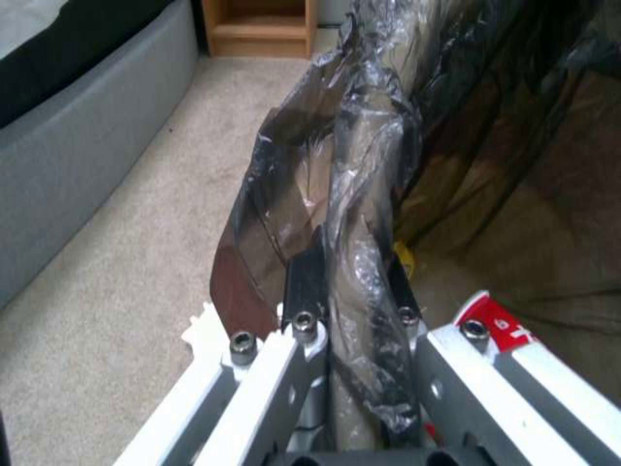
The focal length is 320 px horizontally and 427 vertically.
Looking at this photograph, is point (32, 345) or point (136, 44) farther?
point (136, 44)

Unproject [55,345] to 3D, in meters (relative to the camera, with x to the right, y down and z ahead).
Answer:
(-0.392, 0.128, 0.483)

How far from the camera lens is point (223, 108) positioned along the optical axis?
97.7cm

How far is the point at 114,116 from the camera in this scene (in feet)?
2.310

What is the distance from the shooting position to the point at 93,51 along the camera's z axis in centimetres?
66.0

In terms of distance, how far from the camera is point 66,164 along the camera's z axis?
0.598 metres

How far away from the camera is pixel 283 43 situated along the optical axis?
3.976ft

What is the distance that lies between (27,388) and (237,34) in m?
1.062

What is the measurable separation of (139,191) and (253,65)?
2.095 ft

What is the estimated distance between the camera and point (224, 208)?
688 mm

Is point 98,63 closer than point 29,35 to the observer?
No

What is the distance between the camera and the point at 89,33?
0.644 meters

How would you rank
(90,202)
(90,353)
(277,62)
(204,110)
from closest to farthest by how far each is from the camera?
1. (90,353)
2. (90,202)
3. (204,110)
4. (277,62)

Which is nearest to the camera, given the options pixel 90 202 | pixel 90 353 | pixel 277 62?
pixel 90 353

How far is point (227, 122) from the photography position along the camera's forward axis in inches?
36.44

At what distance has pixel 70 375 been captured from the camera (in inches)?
17.91

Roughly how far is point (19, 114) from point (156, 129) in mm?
356

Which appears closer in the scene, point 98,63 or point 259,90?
point 98,63

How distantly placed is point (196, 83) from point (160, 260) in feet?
2.136

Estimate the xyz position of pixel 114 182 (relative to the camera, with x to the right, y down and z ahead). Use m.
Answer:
(-0.447, -0.087, 0.720)

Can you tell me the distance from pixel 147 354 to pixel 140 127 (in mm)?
504

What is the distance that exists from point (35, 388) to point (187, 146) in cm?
52.6

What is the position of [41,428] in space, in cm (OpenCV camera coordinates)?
(-35.4, 19.3, 41.5)
